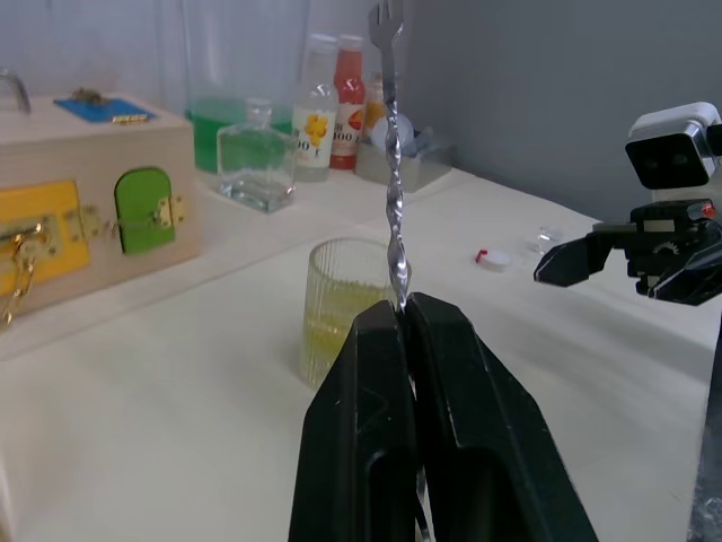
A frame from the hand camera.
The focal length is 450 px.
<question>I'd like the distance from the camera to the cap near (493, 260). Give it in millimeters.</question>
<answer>498 millimeters</answer>
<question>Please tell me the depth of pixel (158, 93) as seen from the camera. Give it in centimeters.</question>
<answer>50.3 centimeters</answer>
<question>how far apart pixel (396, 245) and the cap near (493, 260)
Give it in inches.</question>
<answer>16.2 inches</answer>
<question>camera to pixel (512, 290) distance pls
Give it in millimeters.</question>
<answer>469 millimeters</answer>
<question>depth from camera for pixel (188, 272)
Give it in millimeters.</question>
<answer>413 millimeters</answer>
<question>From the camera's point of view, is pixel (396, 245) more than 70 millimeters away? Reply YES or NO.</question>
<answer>YES</answer>
